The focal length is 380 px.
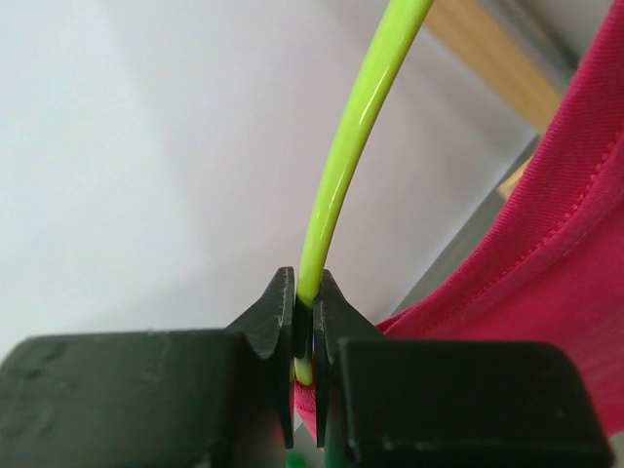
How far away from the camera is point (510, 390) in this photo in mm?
31

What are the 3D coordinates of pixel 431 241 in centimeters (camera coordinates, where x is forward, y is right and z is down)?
(72.7, 22.5, 1.5)

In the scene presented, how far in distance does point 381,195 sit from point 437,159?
0.366 ft

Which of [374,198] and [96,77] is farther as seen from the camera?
[374,198]

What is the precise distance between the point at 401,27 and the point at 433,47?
1.794ft

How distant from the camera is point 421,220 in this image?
2.284ft

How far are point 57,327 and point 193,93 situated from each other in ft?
1.378

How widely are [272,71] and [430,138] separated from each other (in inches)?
10.92

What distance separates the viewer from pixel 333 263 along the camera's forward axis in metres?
0.686

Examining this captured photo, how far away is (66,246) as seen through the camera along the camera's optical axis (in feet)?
1.743

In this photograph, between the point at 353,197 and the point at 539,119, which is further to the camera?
the point at 353,197

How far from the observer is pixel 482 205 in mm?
694

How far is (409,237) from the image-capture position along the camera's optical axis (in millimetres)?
708

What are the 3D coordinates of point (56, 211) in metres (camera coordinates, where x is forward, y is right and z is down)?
(0.504, -0.343, -0.030)

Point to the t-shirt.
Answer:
(575,244)

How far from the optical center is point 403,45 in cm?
7.6

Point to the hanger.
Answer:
(363, 117)

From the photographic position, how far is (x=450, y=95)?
0.591m

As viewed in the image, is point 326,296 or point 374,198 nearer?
point 326,296
